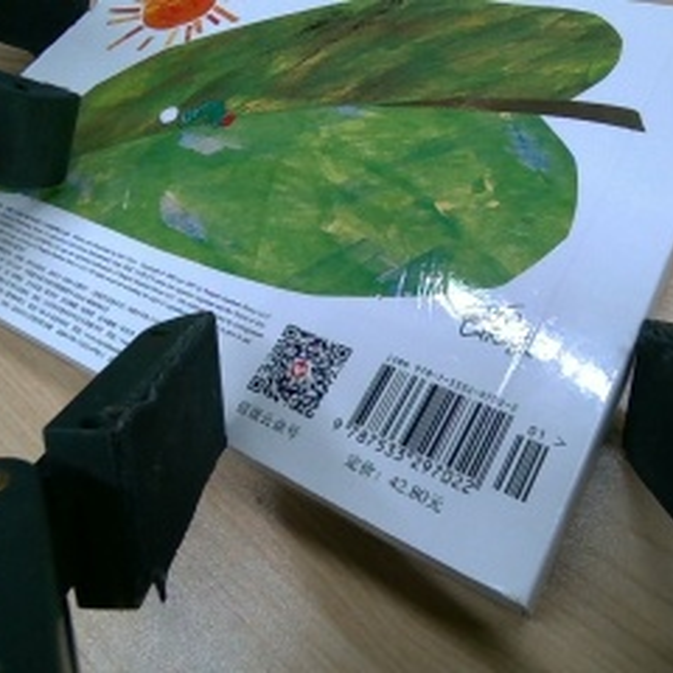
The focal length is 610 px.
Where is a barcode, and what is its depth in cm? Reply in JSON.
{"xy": [438, 424], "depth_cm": 8.8}
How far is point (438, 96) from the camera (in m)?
0.134
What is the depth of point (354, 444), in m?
0.092
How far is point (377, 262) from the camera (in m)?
0.102
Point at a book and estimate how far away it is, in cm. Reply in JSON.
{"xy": [385, 175], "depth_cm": 12.6}
